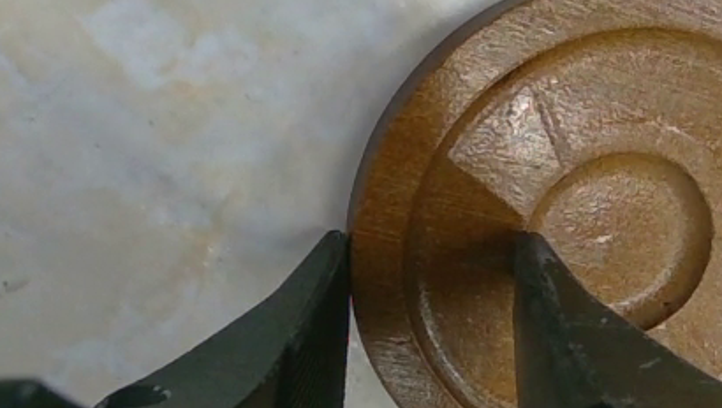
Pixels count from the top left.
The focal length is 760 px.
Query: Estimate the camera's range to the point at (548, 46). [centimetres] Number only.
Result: 13.7
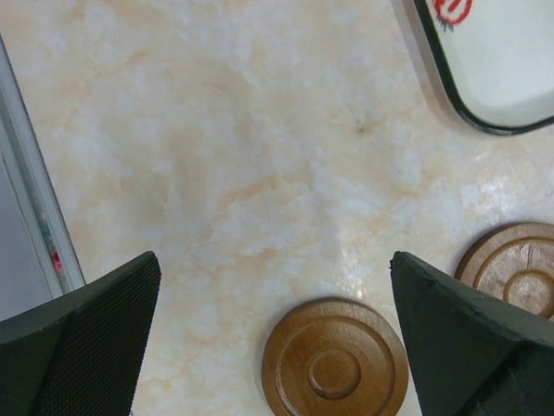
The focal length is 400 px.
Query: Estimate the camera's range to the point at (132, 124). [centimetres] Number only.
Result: 30.7
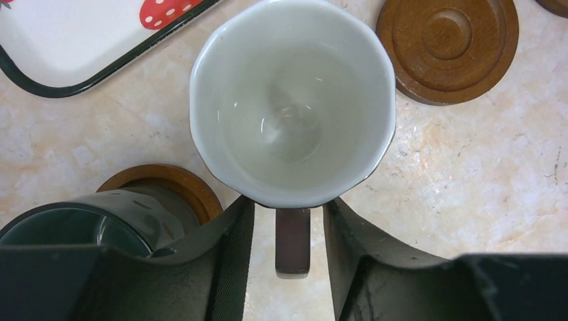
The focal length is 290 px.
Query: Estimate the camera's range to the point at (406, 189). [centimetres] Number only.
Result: 23.9
